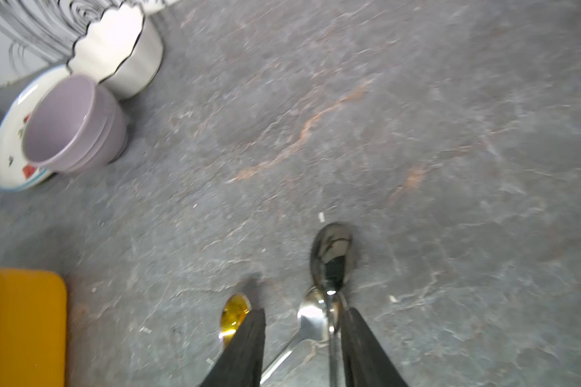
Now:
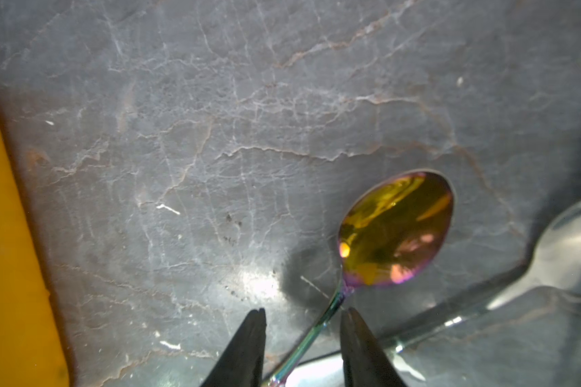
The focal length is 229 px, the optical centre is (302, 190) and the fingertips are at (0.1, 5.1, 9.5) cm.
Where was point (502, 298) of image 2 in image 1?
[290, 349]
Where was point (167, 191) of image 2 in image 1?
[146, 319]
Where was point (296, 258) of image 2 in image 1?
[205, 348]
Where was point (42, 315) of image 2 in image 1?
out of view
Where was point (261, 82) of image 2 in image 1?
[192, 258]
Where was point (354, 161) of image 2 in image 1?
[228, 290]
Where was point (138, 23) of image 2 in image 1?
[144, 238]
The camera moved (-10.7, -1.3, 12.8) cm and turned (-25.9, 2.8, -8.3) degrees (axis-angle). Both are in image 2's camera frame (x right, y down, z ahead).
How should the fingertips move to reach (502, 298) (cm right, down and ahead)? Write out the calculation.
Match in image 1: (290, 349)
Lens distortion: small
With the camera's turn undone = (290, 349) rotated by (25.9, -2.8, 8.3) degrees = (269, 223)
Parallax in x = 269 − 502 = -233 px
Pixels from centre = 269 − 302 = -33 px
Depth = (focal length × move right − pixels from centre × move ahead) ÷ parallax = (229 × (-10.7) − (-33) × 12.8) ÷ (-233) = (-2450.3 − (-422.4)) ÷ (-233) = -2027.9 ÷ (-233) = 8.7 cm
Right of the camera ≈ 7.7 cm
Down from the camera ≈ 3.9 cm
From the fingertips = (right, down, depth) − fingertips = (7.7, 3.9, 8.7) − (0.1, 5.1, 9.5) = (7.6, -1.2, -0.8) cm
Would the fingertips close on that exact spot? no
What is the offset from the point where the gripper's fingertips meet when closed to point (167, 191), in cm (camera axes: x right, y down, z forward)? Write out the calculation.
Match in image 1: (146, 319)
Lens distortion: small
With the camera's turn undone = (146, 319) rotated by (25.9, -2.8, 8.3) degrees = (139, 185)
Parallax in x = 139 − 167 = -28 px
Pixels from centre = 139 − 302 = -163 px
Depth = (focal length × move right − pixels from centre × move ahead) ÷ parallax = (229 × (-10.7) − (-163) × 12.8) ÷ (-28) = (-2450.3 − (-2086.4)) ÷ (-28) = -363.9 ÷ (-28) = 13.0 cm
Right of the camera = (x − centre x) × depth ÷ focal length = (167 − 302) × 13.0 ÷ 229 = -7.7 cm
Down from the camera = (y − centre y) × depth ÷ focal length = (191 − 190) × 13.0 ÷ 229 = 0.1 cm
From the fingertips = (right, down, depth) − fingertips = (-7.7, 0.1, 13.0) − (0.1, 5.1, 9.5) = (-7.8, -5.0, 3.5) cm
Would the fingertips close on that exact spot? no
